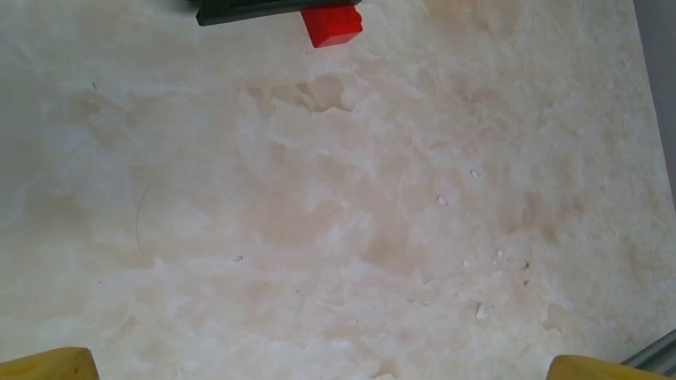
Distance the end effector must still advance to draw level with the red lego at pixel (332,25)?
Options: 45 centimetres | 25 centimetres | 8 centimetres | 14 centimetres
25 centimetres
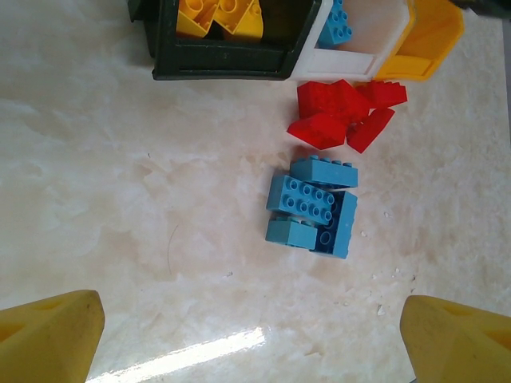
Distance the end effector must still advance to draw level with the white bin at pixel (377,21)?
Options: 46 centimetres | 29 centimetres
29 centimetres
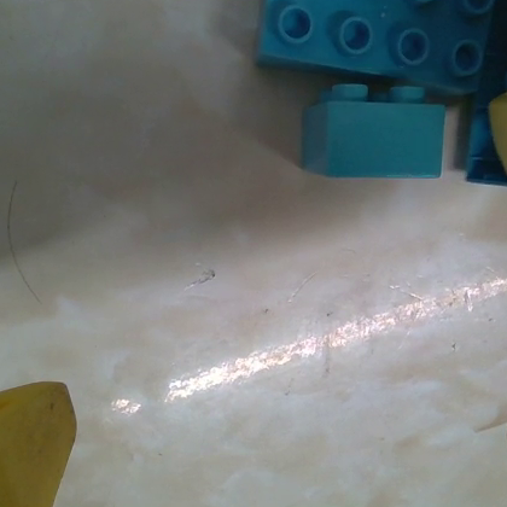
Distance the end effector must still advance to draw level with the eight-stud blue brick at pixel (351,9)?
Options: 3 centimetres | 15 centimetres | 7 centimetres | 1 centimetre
7 centimetres
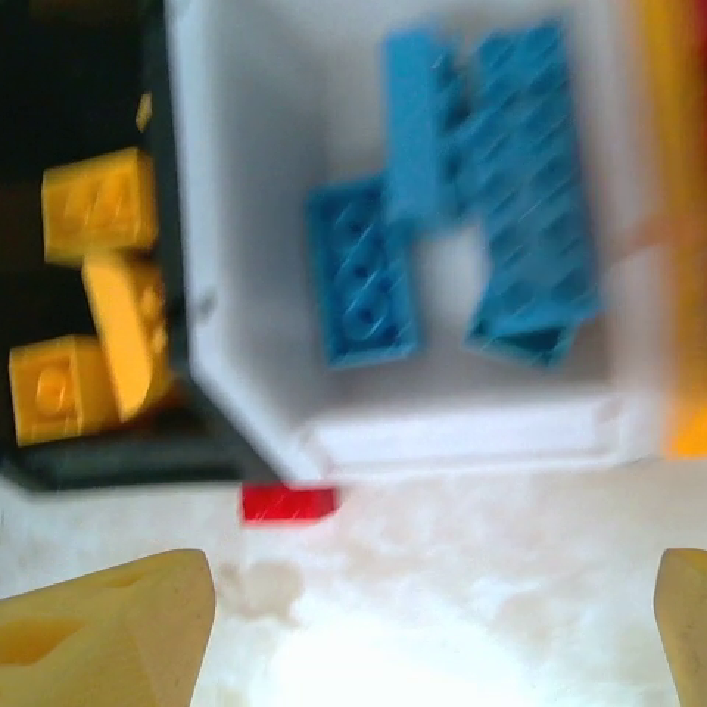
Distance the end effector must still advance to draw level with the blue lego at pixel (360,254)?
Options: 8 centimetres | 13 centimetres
13 centimetres
